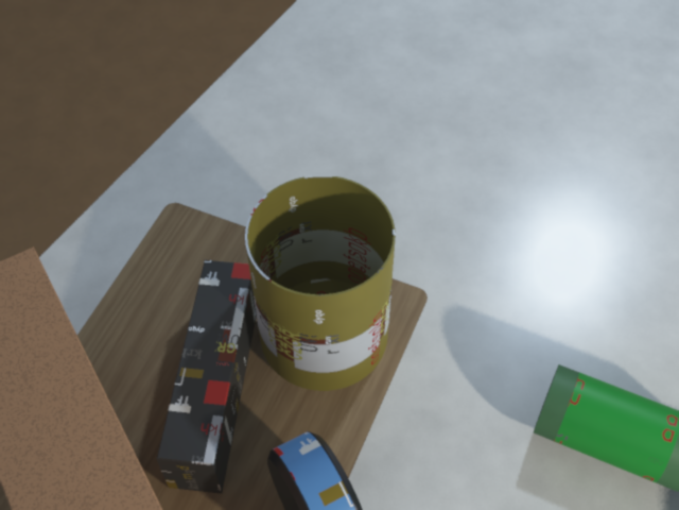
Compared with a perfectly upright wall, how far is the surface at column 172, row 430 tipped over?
around 90 degrees
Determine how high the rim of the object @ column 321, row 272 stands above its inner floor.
around 12.8 centimeters
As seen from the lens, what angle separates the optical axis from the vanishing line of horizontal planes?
around 55 degrees
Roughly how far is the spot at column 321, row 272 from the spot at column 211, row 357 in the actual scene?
around 13.0 centimeters
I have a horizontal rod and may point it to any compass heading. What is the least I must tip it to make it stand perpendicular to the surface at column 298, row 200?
around 0 degrees
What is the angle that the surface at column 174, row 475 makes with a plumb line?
around 0 degrees
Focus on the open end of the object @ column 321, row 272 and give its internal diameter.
around 9.6 centimeters
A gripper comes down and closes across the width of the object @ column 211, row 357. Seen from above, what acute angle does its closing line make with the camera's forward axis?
around 83 degrees
